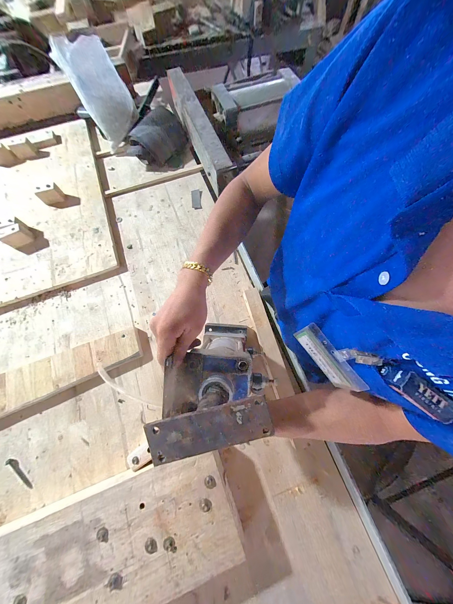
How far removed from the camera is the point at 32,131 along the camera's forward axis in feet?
2.393

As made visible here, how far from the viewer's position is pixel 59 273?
0.545 m

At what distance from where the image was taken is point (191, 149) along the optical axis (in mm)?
740

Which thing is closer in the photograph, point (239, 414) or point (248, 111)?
point (239, 414)

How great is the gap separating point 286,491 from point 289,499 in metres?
0.014

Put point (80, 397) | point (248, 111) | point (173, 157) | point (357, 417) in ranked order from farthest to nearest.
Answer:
point (173, 157), point (248, 111), point (80, 397), point (357, 417)

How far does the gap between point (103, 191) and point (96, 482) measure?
791 millimetres

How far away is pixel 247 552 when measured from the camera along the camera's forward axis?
36.2cm

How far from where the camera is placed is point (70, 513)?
0.343 metres

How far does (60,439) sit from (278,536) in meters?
0.479

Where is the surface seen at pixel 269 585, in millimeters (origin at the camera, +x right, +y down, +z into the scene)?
(76, 501, 349)

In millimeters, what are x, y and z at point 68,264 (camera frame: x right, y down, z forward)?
(-444, -106, 555)

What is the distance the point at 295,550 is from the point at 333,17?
3135 mm

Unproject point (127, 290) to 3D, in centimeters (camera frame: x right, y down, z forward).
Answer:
(-27.1, -3.1, 54.3)

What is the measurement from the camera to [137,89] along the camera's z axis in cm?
86.6

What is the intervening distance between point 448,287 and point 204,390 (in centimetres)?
25.6

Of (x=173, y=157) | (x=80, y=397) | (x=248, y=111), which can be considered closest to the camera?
(x=80, y=397)

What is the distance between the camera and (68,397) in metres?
0.456

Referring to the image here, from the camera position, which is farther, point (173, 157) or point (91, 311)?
point (173, 157)

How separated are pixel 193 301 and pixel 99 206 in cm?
58.5

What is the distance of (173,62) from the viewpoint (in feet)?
3.910

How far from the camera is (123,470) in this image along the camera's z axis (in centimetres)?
40.6
